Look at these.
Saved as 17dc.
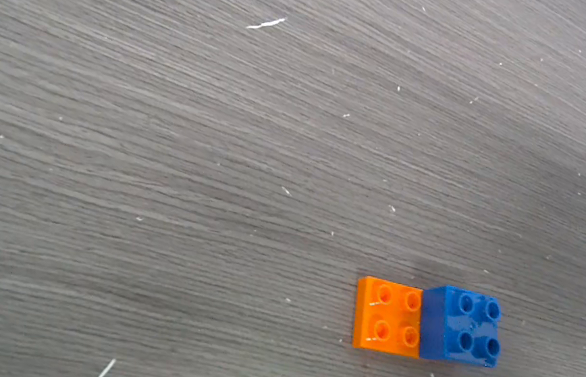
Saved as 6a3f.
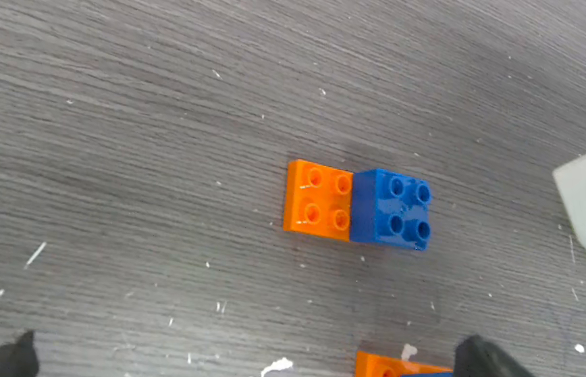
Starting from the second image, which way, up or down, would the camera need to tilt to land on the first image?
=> up
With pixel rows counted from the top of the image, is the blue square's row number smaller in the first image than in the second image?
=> no
